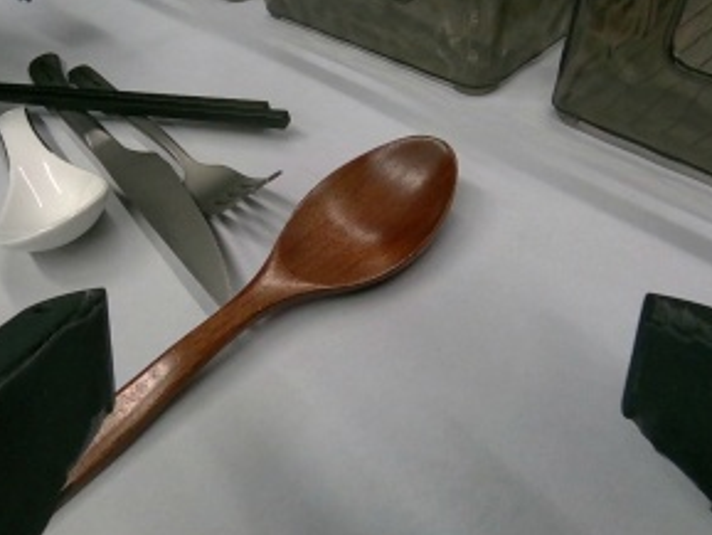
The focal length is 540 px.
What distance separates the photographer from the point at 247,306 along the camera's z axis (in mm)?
152

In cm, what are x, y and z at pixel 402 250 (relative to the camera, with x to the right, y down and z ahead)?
(1.4, -0.5, 16.1)

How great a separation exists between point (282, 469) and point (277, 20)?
24.2cm

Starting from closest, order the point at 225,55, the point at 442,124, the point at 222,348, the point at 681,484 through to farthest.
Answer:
the point at 681,484
the point at 222,348
the point at 442,124
the point at 225,55

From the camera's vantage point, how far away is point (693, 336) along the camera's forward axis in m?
0.075

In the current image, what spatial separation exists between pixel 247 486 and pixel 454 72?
0.575ft

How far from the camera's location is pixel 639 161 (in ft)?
0.614

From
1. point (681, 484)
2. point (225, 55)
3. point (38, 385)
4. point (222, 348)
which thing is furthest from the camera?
point (225, 55)

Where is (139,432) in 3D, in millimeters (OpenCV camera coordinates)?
(-58, 44, 138)

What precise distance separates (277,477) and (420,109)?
0.501ft

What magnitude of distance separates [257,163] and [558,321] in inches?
4.83

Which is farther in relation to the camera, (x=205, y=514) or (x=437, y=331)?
(x=437, y=331)

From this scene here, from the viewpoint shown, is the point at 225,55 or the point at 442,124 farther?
the point at 225,55

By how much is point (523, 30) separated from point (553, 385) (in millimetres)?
146

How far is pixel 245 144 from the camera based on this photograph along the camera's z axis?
21.7 centimetres

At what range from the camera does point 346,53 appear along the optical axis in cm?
25.5

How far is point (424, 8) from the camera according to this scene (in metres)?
0.211

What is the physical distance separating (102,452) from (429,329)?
93 millimetres

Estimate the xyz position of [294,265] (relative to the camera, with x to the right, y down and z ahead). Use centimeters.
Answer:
(-1.9, -0.1, 16.0)

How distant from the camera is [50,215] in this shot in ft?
0.591

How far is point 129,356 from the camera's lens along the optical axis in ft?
0.508

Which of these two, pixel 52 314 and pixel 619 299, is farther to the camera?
pixel 619 299

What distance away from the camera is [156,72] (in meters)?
0.266
